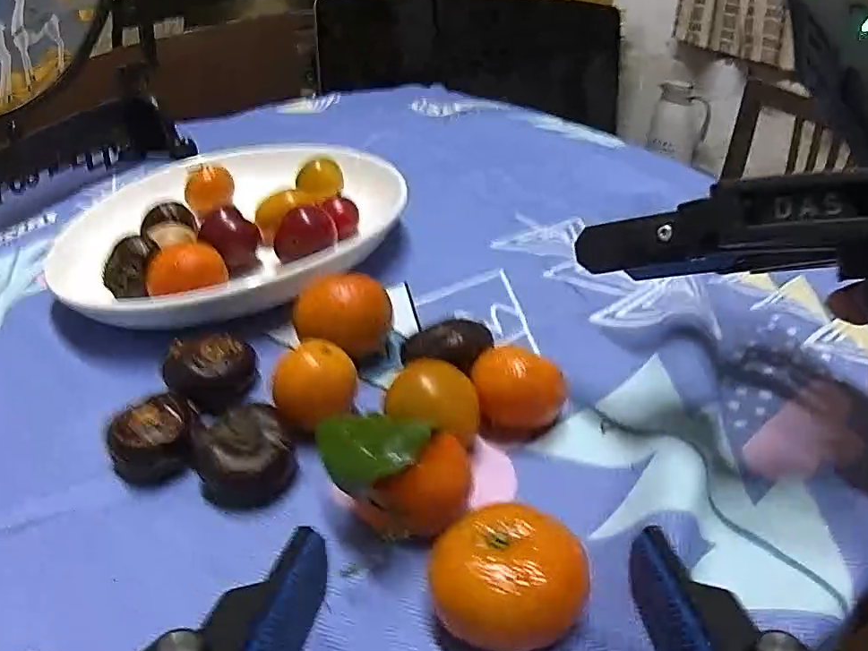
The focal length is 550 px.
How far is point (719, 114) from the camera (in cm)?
139.2
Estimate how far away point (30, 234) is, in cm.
39.7
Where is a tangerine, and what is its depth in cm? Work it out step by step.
Pixel: (508, 577)
Edge pixels: (427, 580), (589, 580)
Span in the image = 589 - 427 = 162 px
Actual span ≈ 4.3 cm
Depth = focal length × actual span / span in the image = 550 × 4.3 / 162 = 14.6 cm
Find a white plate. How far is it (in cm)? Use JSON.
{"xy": [232, 302], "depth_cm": 25.3}
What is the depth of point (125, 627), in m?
0.15
